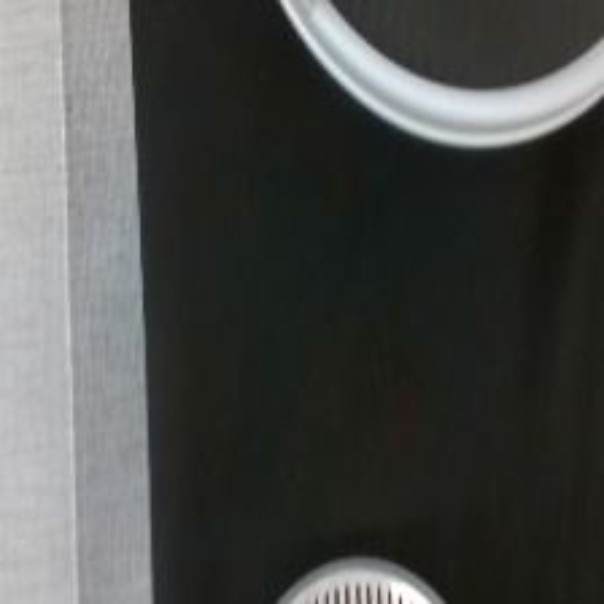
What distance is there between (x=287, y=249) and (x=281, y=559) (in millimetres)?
121

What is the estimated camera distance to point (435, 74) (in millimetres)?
405

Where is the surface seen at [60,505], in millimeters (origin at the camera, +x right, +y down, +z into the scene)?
(-142, 76, 378)

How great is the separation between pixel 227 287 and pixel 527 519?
0.652 ft

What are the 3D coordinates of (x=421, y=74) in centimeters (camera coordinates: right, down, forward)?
(6.7, -9.3, 40.4)

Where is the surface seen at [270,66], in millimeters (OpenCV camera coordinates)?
(-25, -97, 409)

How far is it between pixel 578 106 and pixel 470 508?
175 millimetres

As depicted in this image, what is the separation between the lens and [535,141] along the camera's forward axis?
414 millimetres

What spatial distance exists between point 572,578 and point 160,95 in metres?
0.31

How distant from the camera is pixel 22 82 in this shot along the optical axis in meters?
0.40

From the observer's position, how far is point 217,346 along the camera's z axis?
391 mm

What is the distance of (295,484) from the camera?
0.39 metres

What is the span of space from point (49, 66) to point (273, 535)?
23.0cm

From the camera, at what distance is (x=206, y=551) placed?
0.38 m

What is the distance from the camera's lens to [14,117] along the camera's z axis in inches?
15.68

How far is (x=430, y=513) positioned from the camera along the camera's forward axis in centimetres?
38.9

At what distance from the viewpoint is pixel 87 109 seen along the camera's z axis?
40.1 cm

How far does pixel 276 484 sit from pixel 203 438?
46mm
